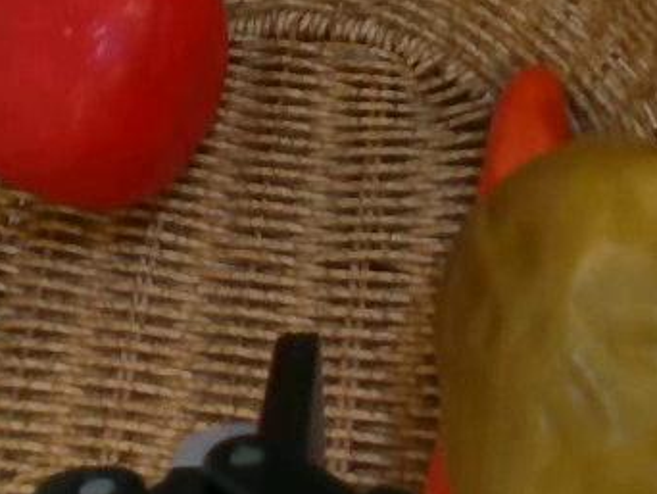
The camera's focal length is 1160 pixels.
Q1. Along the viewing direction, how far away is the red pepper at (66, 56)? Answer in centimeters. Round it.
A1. 27 cm

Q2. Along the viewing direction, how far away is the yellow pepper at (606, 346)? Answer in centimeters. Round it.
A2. 22 cm

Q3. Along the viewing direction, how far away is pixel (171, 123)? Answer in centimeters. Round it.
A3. 29 cm

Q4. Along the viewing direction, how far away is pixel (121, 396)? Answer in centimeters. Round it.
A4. 31 cm

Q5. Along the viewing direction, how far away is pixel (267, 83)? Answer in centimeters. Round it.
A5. 34 cm

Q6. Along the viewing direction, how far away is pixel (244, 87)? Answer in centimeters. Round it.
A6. 34 cm

